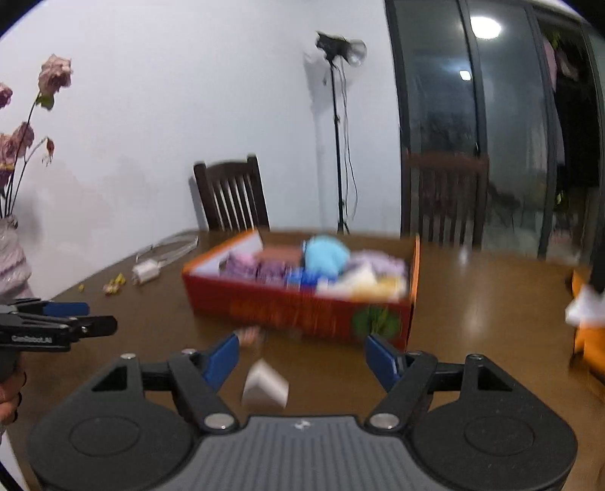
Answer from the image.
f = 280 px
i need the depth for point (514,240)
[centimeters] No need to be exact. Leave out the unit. 167
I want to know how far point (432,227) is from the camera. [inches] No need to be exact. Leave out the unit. 46
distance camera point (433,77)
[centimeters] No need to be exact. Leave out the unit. 143
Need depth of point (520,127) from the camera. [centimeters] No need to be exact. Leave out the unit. 130
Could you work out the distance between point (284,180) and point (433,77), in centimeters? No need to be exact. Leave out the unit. 129
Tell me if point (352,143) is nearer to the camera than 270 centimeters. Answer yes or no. yes
